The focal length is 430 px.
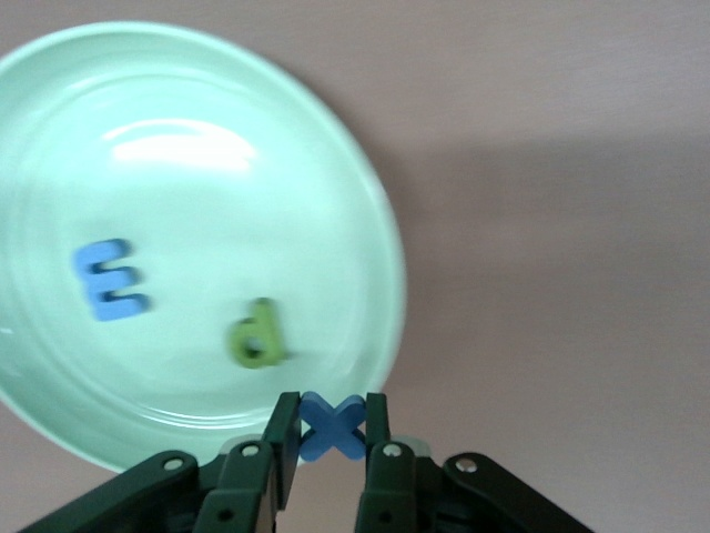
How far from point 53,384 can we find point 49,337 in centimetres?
2.4

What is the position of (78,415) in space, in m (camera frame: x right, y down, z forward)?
(-0.140, 0.072, 0.213)

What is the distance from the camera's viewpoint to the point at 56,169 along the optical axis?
188 mm

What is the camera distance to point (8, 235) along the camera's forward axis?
19.5 cm

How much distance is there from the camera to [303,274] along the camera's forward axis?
0.645 ft

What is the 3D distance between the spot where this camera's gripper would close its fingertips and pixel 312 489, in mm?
96

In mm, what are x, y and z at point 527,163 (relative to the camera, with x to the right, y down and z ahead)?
(72, -46, 183)

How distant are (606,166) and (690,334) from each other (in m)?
0.093

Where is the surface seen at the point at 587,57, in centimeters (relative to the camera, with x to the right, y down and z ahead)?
(9.2, -8.6, 17.0)

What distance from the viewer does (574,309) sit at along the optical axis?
20.1 centimetres

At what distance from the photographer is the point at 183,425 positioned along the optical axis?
0.722 feet

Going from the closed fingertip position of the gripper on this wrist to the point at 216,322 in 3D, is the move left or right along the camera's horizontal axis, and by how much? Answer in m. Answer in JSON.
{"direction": "left", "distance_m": 0.058}

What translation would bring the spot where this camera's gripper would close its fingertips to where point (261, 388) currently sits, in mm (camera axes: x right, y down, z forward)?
(-38, -4, 49)

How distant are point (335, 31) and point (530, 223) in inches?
4.55

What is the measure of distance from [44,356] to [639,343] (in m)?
0.290

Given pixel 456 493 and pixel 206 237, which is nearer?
pixel 456 493

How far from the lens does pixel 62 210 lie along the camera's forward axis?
0.638 ft

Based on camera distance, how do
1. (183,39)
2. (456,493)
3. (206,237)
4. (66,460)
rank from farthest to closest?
(66,460)
(206,237)
(183,39)
(456,493)

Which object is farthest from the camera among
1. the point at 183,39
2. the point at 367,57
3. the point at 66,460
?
the point at 66,460

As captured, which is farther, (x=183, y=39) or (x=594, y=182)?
(x=594, y=182)

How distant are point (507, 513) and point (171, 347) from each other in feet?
0.569

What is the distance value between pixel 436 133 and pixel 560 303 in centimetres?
9.8

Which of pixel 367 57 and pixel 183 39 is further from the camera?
pixel 367 57

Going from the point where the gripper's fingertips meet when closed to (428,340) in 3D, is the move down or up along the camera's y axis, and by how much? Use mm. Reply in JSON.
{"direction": "up", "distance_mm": 29}

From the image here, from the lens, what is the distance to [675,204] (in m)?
0.186

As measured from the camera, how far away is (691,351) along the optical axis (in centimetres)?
20.5

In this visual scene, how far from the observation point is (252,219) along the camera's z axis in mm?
191
